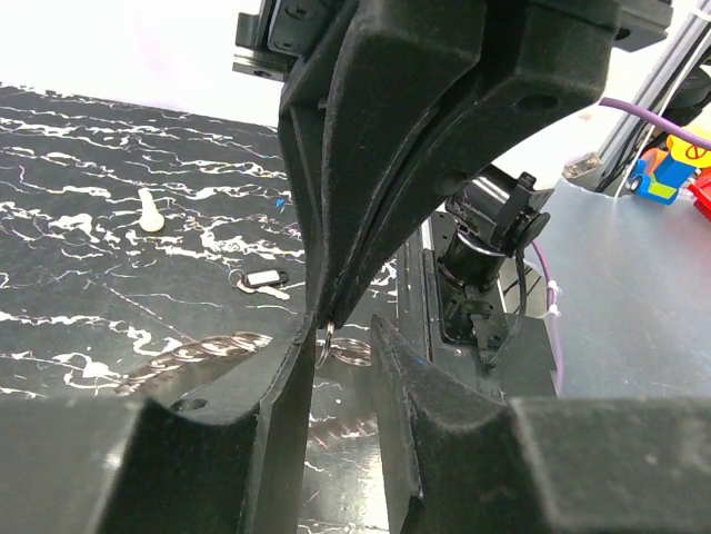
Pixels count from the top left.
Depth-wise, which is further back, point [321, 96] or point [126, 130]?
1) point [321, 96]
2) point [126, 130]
2)
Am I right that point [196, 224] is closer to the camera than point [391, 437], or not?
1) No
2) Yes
1)
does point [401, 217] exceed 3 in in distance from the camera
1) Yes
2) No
1)
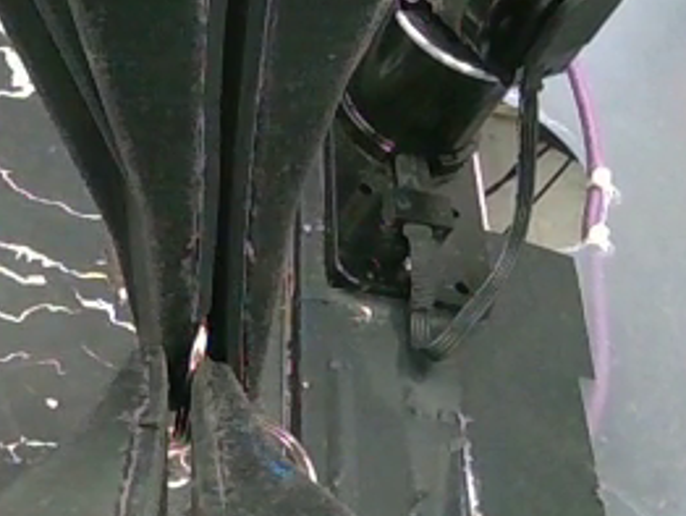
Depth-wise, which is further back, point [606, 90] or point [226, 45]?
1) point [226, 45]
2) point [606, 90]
2)
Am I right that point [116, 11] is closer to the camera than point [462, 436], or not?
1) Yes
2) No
1)
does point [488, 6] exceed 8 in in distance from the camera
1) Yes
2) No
1)
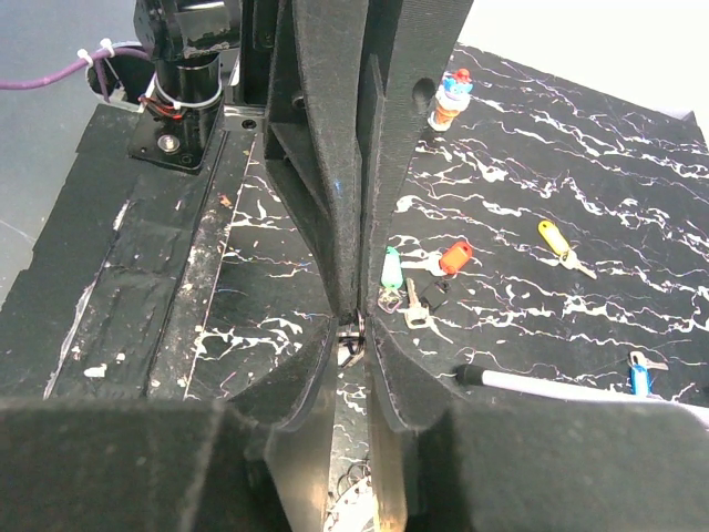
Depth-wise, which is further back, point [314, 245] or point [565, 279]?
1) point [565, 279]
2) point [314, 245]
1)
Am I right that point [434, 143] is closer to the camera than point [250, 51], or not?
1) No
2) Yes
1)
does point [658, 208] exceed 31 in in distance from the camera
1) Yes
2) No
2)
